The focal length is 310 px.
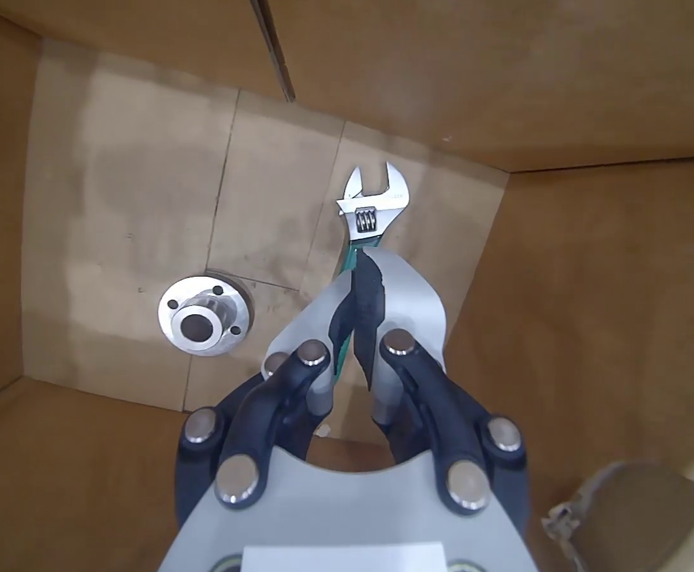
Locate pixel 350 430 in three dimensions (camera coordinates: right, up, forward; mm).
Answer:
(1, -112, 237)

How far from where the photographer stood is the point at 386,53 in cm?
10.1

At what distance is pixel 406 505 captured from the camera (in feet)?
0.18

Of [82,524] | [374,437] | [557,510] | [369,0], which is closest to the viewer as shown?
[369,0]

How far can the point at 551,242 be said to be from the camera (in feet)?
0.45

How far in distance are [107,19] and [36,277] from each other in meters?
0.16

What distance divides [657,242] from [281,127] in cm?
18.4

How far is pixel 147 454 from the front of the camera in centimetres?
18.6

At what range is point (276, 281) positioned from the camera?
0.20m

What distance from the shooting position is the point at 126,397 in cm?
21.6

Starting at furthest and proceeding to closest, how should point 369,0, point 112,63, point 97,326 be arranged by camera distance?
point 97,326, point 112,63, point 369,0

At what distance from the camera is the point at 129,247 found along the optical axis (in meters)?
0.19

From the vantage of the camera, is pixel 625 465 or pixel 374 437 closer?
pixel 625 465

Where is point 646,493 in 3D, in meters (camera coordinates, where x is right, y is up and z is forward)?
(0.087, -0.061, 0.079)

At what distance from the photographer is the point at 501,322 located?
0.536 feet

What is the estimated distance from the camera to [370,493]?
58mm

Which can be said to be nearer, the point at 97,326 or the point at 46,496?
the point at 46,496

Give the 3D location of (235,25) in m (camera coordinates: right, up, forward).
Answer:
(-0.041, 0.093, 0.103)

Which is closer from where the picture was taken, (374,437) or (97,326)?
(97,326)

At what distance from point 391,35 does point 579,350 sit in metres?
0.13

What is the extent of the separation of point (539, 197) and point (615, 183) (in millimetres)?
45

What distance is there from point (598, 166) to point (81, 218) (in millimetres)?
278

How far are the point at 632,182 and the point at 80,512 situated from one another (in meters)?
0.28
